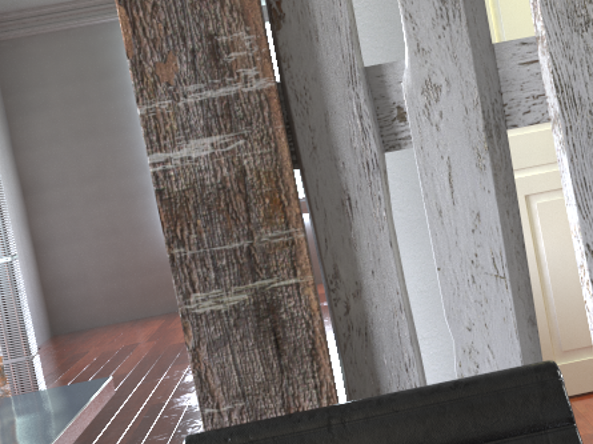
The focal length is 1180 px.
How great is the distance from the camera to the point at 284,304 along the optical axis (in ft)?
5.10

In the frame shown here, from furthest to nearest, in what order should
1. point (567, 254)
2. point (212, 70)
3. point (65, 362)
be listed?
point (65, 362) → point (567, 254) → point (212, 70)

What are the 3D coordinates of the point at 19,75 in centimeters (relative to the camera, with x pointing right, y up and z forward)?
(-254, 136, 1133)

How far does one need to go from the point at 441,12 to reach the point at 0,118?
1000cm

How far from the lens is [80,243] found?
11418 millimetres

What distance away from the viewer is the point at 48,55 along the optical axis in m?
11.3

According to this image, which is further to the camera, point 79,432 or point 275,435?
point 79,432

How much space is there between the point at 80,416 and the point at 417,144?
7.44 feet

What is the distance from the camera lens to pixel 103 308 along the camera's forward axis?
11.4 meters

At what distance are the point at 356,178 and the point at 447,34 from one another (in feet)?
0.75

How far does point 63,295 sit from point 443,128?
401 inches

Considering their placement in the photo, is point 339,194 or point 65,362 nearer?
point 339,194

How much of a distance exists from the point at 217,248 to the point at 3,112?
398 inches

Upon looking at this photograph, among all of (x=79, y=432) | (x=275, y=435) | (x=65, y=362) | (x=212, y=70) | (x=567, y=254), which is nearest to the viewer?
(x=275, y=435)

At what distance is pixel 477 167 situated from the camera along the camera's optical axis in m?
1.58

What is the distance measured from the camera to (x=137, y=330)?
1060 cm

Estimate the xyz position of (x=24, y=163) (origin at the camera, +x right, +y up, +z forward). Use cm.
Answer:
(-251, 55, 1138)

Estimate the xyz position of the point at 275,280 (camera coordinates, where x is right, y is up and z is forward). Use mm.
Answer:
(-26, -76, 1551)

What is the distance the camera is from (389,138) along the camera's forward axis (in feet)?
5.23

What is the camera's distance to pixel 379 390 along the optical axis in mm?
1598

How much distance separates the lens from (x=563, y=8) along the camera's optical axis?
61.5 inches

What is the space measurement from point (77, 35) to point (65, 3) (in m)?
0.32

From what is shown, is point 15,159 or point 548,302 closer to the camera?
point 548,302
